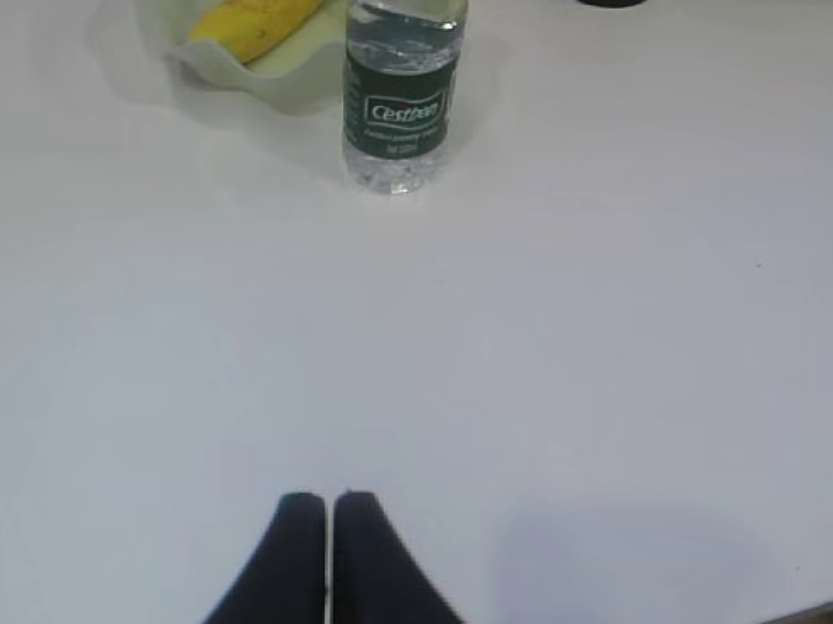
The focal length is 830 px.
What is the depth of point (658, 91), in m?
0.541
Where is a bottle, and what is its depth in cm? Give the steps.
Location: (409, 2)
Opposite edges: (345, 73), (453, 77)
Span in pixels = sqrt((453 - 345)^2 + (77 - 73)^2) = 108 px
True span: about 5.7 cm
Depth = focal length * true span / span in pixels = 830 * 5.7 / 108 = 43.8 cm
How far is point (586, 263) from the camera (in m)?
0.451
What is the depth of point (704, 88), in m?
0.543
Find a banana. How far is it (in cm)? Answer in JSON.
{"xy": [275, 2], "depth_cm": 54.3}
